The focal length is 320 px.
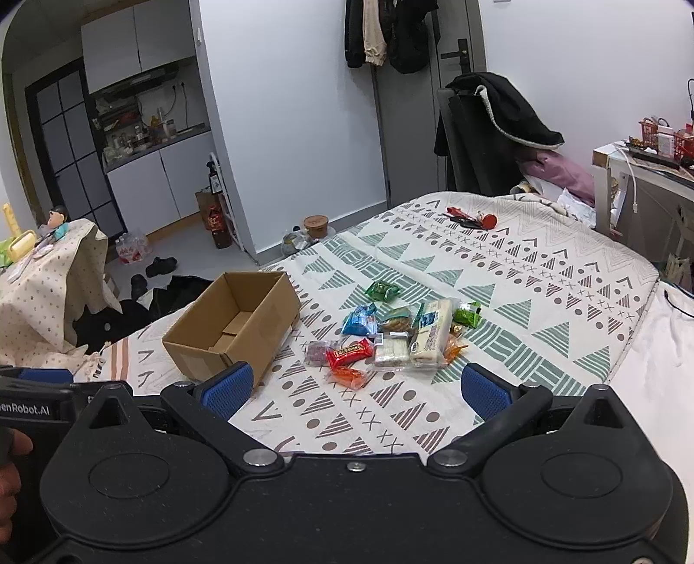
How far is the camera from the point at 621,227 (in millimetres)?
786

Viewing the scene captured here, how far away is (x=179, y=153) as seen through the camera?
2234 mm

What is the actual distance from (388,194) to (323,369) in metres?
1.768

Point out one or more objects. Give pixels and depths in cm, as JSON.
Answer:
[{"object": "green packet", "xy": [467, 313], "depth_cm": 49.8}, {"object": "long white pack", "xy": [430, 332], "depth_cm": 43.9}]

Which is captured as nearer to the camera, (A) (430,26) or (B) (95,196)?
(A) (430,26)

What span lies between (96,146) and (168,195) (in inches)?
40.35

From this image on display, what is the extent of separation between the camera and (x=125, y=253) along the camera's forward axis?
6.735ft

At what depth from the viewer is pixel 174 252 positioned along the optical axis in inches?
82.98

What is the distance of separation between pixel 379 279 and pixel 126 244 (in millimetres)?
2294

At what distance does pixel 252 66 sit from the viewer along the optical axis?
1257 mm

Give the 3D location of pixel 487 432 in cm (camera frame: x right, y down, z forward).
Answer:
(3.0, 3.4, 6.4)

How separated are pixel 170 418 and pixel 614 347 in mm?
567

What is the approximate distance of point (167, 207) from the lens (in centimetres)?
236.4

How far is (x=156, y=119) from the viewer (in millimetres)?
2281

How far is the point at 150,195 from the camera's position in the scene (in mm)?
2234

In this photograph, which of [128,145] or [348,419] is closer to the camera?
[348,419]

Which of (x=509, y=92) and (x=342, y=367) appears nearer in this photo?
(x=342, y=367)

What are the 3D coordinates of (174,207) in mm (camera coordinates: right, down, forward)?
(-1559, -662, 2410)
